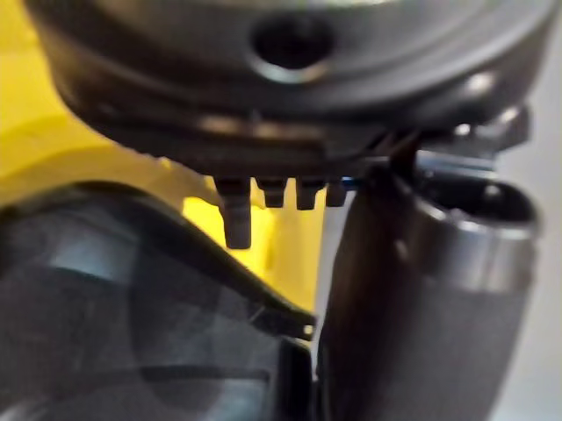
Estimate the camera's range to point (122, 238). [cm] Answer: 8.7 cm
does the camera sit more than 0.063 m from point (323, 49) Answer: nope
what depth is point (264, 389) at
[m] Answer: 0.110 m
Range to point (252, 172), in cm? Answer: 7.8 cm
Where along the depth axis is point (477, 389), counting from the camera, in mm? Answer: 51 mm
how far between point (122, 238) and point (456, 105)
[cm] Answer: 9.8 cm
